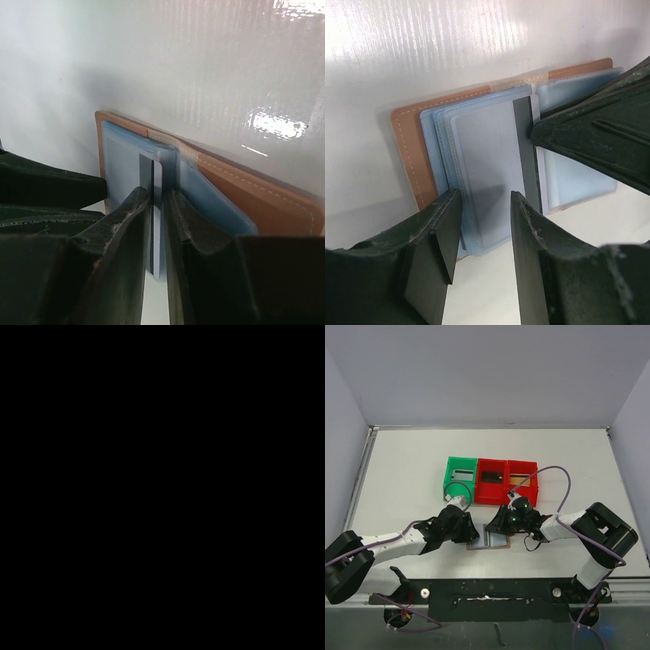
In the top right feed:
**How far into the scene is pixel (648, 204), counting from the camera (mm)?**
~285 millimetres.

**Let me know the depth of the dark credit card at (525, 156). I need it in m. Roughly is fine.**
~0.17 metres.

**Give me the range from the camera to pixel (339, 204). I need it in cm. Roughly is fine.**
~13 centimetres.

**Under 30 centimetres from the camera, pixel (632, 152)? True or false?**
True.

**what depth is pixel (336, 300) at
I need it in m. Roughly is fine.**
~0.04 metres.

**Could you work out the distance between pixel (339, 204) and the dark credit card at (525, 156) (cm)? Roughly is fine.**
~11 centimetres.

